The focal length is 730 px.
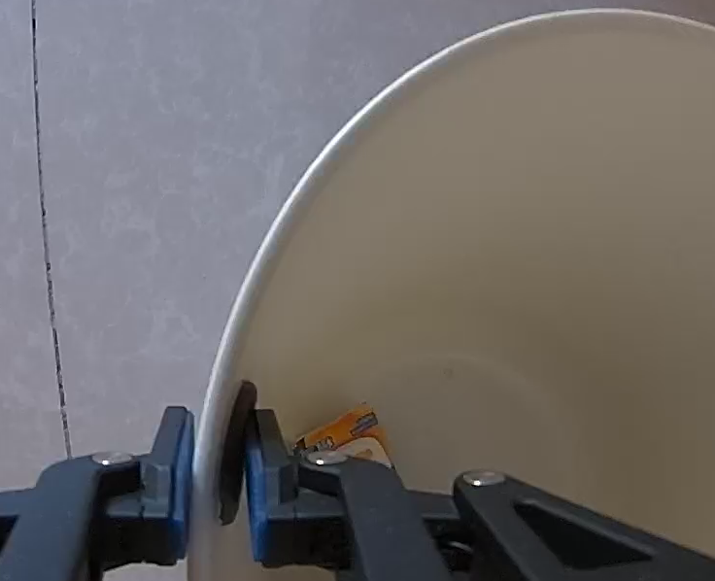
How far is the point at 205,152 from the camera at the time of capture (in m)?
0.41

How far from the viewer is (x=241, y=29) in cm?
43.6

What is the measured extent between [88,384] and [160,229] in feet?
0.31

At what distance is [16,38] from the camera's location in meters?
0.41

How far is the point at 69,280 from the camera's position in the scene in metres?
0.38

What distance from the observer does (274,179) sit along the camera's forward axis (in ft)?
1.35

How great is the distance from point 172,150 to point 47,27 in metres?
0.13

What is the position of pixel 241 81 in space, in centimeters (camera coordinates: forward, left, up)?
(42.5, 6.9, 12.8)

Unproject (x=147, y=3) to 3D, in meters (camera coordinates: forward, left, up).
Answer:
(0.432, 0.133, 0.188)

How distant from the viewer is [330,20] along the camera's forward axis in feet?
1.47

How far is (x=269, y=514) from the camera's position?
0.307 ft

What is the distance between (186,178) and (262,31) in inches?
4.48

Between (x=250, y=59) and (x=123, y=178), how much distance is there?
0.11 meters

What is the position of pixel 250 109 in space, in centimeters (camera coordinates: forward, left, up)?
(42.1, 6.3, 10.9)

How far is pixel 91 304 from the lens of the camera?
0.37m

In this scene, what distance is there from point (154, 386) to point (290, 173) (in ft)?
0.47

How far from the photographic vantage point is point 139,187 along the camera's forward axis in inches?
15.63
